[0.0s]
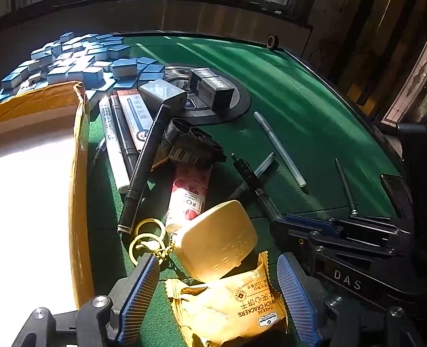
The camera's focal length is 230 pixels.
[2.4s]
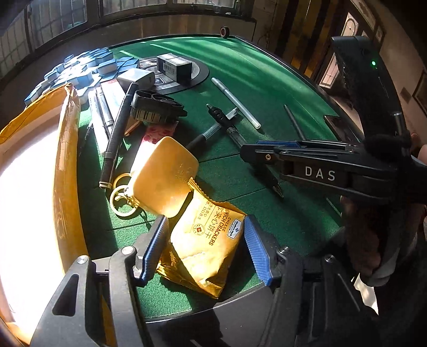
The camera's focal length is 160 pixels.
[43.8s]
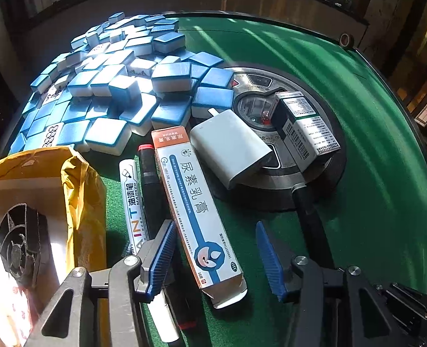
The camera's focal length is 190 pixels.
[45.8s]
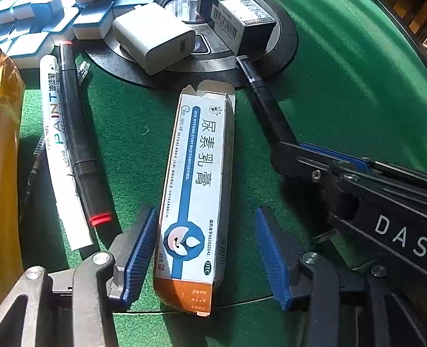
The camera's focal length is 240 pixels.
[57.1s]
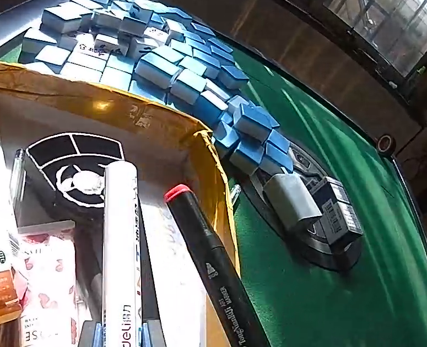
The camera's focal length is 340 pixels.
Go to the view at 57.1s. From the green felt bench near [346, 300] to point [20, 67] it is 38 centimeters.
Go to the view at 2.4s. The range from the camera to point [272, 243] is 8 centimeters.
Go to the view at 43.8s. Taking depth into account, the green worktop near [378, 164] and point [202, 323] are 28 centimeters apart.
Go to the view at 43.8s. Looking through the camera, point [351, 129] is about 21 centimeters away.
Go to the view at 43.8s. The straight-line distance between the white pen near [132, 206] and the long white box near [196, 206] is 5 centimeters.
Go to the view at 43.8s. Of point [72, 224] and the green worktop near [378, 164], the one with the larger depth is the green worktop near [378, 164].
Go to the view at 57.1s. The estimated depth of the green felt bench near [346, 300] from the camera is 34 centimeters.
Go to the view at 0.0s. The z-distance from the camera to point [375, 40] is 103 centimeters.
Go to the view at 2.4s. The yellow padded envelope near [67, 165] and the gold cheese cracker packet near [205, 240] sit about 14 centimeters from each other.
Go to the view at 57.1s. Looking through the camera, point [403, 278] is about 47 centimeters away.
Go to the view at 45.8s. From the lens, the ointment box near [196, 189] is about 12 centimeters away.
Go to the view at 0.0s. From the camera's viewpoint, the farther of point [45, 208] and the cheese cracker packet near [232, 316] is point [45, 208].
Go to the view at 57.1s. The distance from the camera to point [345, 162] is 60 centimeters.
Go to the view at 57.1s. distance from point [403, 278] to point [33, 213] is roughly 52 centimeters
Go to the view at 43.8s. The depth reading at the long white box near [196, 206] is 13 centimeters.
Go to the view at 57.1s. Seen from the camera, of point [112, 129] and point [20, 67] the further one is point [112, 129].
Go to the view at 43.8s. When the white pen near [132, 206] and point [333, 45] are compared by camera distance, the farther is point [333, 45].
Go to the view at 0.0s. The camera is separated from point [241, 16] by 117 centimeters.
